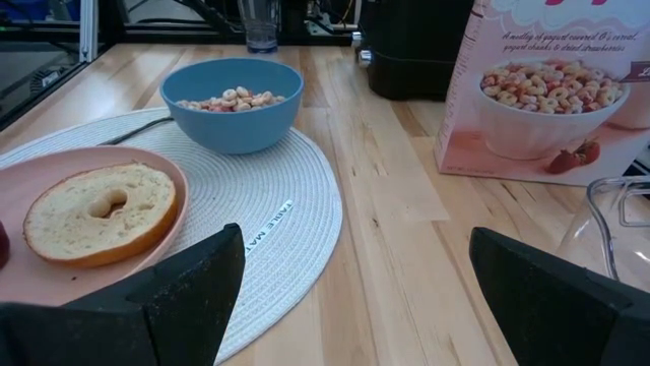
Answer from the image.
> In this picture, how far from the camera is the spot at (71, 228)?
0.251m
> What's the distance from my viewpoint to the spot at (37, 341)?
0.039m
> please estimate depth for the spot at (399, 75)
0.476m
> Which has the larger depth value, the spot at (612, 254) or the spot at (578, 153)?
the spot at (578, 153)
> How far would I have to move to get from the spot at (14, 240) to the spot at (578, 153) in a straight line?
0.516m
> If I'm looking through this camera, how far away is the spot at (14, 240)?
0.276m
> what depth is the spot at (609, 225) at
0.313m
